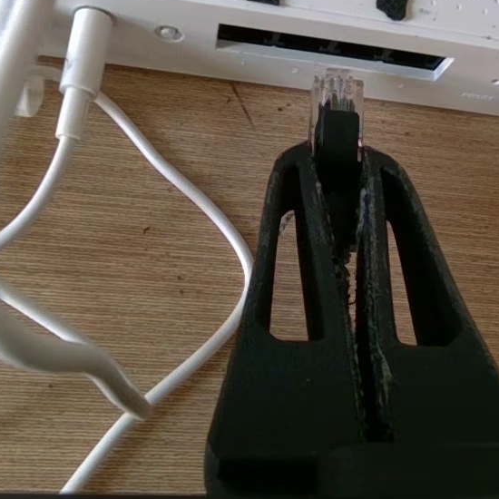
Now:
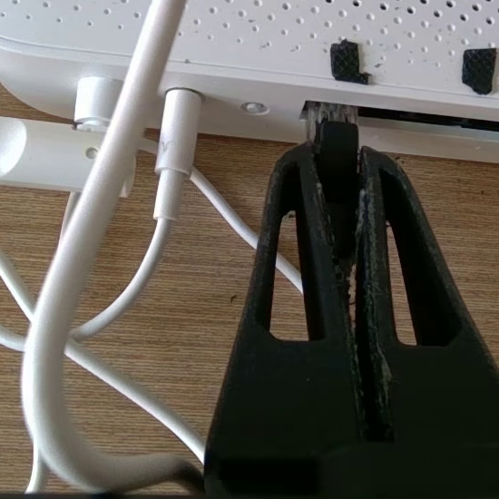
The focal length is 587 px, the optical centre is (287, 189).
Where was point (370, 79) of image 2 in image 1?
[282, 0]
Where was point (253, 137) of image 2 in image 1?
[173, 70]
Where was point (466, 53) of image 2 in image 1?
out of view
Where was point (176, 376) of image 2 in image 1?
[83, 306]
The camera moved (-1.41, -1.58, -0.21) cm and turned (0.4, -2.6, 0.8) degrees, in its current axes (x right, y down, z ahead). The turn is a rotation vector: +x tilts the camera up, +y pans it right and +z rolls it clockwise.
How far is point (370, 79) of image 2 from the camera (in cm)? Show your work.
Match in image 1: (282, 0)
Lens distortion: small
With the camera's turn undone = (282, 0) rotated by (-0.4, 2.6, -0.8) degrees = (306, 4)
Shift in y = 4 - 79 = -75 px
Pixels from centre = 4 - 189 = -185 px
Depth = (focal length · move down - pixels from centre · move ahead) / shift = (587 · (-1.58) - (-185) · (-0.21)) / (-75) = (-927.46 - 38.85) / (-75) = -966.31 / (-75) = 12.9 cm
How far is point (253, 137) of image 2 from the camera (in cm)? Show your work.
Match in image 1: (173, 70)
Lens distortion: small
With the camera's turn undone = (173, 70) rotated by (-0.4, 2.6, -0.8) degrees = (199, 77)
Shift in y = 77 - 137 = -60 px
Pixels from centre = 77 - 189 = -112 px
Depth = (focal length · move down - pixels from centre · move ahead) / shift = (587 · (-1.58) - (-112) · (-0.21)) / (-60) = (-927.46 - 23.52) / (-60) = -950.98 / (-60) = 15.8 cm
